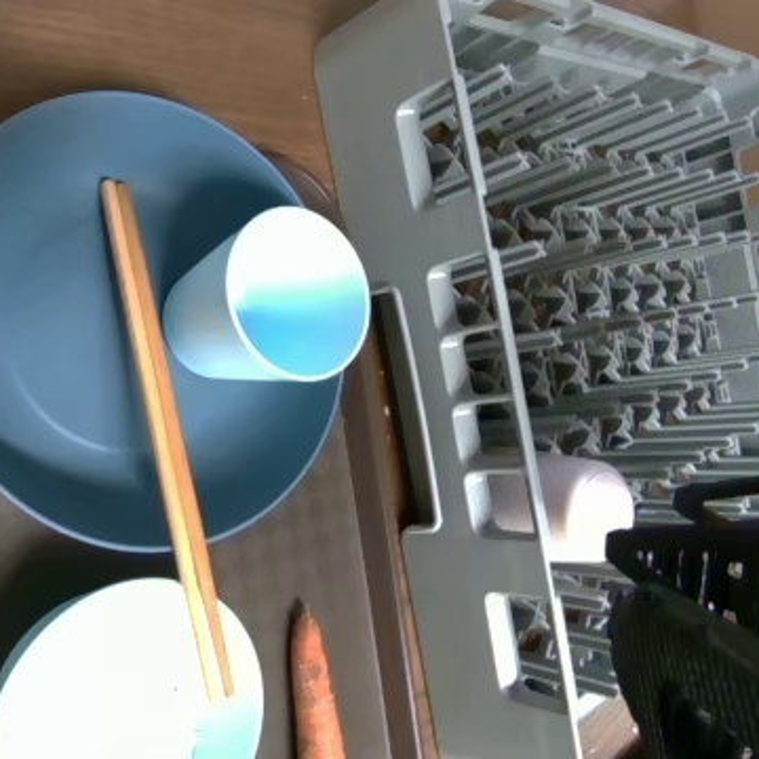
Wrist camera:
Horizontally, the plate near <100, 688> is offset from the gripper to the left.
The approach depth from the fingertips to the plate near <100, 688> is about 0.141 m.
